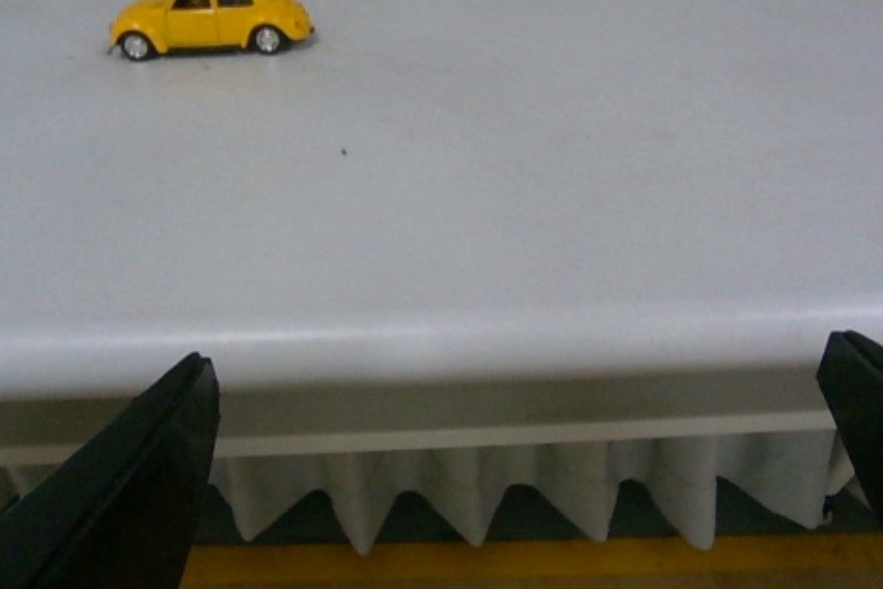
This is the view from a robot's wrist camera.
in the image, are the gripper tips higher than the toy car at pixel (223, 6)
no
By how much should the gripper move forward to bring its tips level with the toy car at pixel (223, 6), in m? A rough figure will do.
about 0.37m
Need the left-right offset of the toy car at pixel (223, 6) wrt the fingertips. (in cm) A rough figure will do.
left by 13cm
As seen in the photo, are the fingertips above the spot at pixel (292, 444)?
yes
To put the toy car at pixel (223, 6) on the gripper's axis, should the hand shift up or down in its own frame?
down
